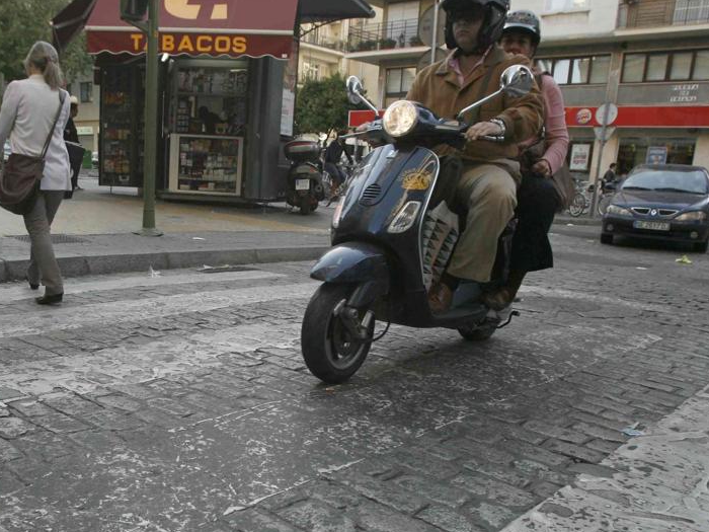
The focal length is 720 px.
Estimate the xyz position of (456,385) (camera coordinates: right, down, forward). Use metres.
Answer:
(0.55, 0.67, 4.09)

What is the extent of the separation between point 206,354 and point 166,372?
46cm

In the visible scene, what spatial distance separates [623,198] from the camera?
48.9ft

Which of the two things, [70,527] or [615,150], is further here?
[615,150]

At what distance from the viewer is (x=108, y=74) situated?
14.6 m

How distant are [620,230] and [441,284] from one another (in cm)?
1118

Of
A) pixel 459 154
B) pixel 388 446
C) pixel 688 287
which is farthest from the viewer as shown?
pixel 688 287

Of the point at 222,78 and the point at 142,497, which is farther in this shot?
the point at 222,78

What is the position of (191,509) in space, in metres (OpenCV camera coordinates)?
(-0.54, 0.82, 2.33)

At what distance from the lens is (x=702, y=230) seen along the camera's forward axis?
14017mm

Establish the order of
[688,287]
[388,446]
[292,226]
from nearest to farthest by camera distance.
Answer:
[388,446], [688,287], [292,226]

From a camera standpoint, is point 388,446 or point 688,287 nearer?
point 388,446

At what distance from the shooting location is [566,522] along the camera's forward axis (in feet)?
8.33

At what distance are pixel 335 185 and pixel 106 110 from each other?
5.61 m

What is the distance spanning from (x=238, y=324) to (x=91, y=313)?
1.12m

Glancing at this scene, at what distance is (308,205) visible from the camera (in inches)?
574

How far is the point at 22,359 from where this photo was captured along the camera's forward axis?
12.5ft

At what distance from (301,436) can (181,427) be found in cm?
52

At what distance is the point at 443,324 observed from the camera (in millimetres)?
4215

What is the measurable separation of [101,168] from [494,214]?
41.2 feet

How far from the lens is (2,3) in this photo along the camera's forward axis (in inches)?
1309

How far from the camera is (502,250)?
4.60m

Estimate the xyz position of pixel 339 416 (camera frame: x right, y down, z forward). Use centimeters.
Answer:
(-7, 71, 338)
